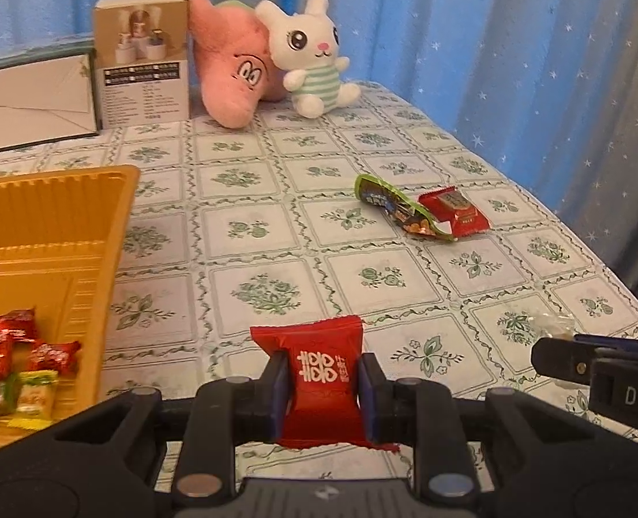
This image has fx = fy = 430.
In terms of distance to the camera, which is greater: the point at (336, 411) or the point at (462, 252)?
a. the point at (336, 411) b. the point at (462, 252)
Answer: b. the point at (462, 252)
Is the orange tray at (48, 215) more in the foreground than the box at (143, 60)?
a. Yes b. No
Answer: a. Yes
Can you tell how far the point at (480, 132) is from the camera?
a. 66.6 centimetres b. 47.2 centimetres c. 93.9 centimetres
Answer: c. 93.9 centimetres
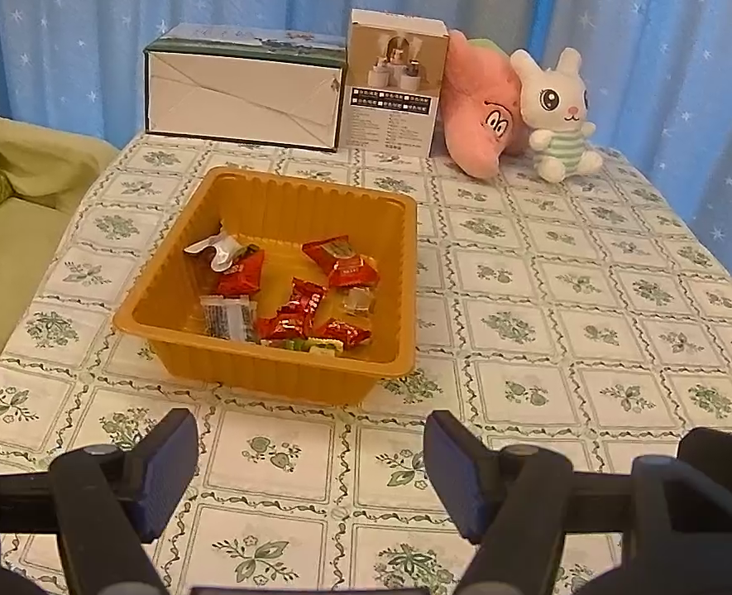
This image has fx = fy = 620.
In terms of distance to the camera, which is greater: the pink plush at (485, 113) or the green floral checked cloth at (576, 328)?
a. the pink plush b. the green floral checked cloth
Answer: a. the pink plush
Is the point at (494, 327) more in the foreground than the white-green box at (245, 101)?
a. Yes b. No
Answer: a. Yes
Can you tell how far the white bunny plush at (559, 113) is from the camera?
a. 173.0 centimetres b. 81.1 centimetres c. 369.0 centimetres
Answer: b. 81.1 centimetres
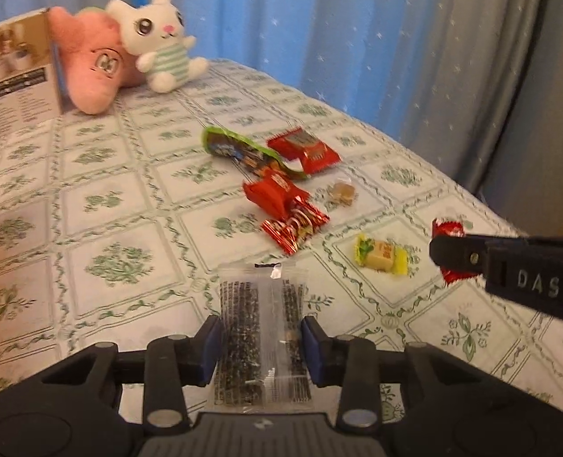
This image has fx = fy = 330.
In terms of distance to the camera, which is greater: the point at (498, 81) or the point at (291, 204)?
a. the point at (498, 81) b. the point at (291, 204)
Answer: a. the point at (498, 81)
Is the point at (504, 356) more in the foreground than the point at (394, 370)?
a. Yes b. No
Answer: b. No
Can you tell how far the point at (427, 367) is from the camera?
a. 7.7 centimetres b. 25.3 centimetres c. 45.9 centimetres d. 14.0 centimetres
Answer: a. 7.7 centimetres
